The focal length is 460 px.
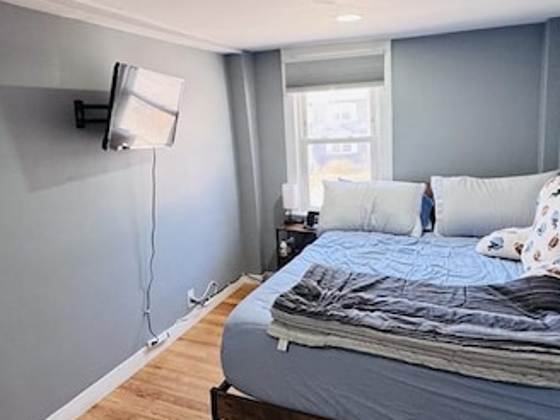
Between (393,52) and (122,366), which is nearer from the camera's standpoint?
(122,366)

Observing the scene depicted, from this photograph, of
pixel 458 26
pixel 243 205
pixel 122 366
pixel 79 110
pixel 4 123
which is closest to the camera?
pixel 4 123

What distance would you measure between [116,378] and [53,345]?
57 cm

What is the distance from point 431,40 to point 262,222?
6.64ft

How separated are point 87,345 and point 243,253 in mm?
1957

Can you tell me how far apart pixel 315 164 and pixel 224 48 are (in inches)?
50.1

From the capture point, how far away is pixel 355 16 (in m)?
2.69

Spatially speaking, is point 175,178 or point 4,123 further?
point 175,178

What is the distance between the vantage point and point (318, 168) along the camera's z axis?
4112 millimetres

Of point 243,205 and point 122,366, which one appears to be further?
point 243,205

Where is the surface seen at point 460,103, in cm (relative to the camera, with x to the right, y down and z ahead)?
(132, -81, 357)

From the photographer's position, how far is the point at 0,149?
1.89 meters

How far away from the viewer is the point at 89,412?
2.42 m

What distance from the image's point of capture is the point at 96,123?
2391mm

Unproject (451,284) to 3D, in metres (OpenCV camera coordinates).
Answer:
(0.81, 0.35, 2.37)

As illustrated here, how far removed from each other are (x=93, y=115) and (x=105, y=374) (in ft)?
4.78

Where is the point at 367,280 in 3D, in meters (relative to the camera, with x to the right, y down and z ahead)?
(0.39, 0.32, 2.21)

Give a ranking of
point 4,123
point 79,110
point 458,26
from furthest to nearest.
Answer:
point 458,26, point 79,110, point 4,123

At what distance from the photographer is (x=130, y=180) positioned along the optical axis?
2.71 meters

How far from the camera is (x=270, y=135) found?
13.4ft

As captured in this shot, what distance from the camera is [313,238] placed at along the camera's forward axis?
384 centimetres

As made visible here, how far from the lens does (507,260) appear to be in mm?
2787

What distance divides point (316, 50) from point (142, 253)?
217cm
